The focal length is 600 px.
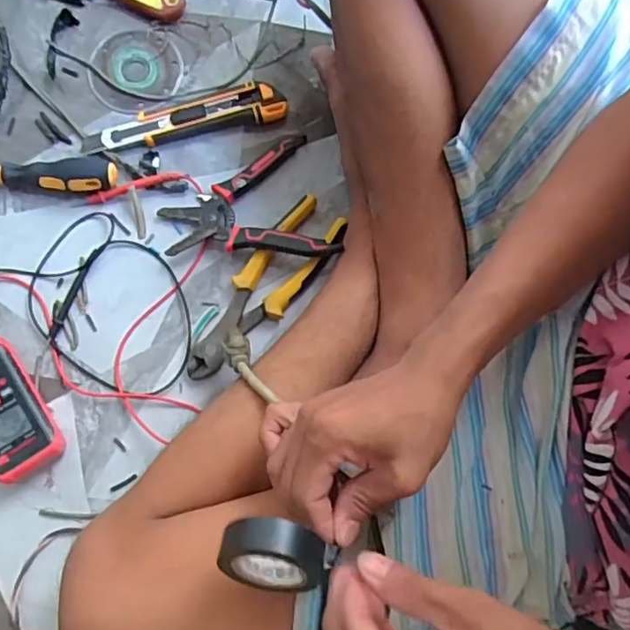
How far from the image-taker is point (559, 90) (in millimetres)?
440

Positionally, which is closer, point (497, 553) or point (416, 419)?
point (416, 419)

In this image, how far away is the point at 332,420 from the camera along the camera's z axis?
33.2 centimetres

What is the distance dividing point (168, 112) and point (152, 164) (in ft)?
0.177

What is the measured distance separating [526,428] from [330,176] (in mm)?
310

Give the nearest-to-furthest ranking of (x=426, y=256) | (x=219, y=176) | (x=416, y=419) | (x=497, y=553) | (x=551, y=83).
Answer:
(x=416, y=419) < (x=497, y=553) < (x=551, y=83) < (x=426, y=256) < (x=219, y=176)

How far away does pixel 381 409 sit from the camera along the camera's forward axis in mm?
339

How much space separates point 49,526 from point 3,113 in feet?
1.299

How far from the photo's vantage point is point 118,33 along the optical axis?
1.978ft

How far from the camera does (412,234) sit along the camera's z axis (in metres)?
0.492

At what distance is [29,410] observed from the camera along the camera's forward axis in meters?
0.499

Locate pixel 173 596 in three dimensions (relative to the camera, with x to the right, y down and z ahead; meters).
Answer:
(-0.087, 0.172, 0.359)

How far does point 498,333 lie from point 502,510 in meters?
0.125

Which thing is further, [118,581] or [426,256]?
[426,256]

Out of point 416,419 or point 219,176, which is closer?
point 416,419

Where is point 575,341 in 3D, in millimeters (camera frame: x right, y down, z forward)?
(174, 19, 414)

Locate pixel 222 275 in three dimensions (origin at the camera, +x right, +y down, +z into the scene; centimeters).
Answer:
(-8.8, -3.6, 56.5)

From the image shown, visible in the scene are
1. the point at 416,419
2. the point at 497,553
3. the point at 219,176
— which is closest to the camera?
the point at 416,419

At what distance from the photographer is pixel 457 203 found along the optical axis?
485 mm

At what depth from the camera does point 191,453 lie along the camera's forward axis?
431 mm

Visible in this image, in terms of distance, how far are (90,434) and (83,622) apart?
19.6 centimetres

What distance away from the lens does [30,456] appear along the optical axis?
1.601 feet

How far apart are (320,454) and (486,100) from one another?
0.294 m
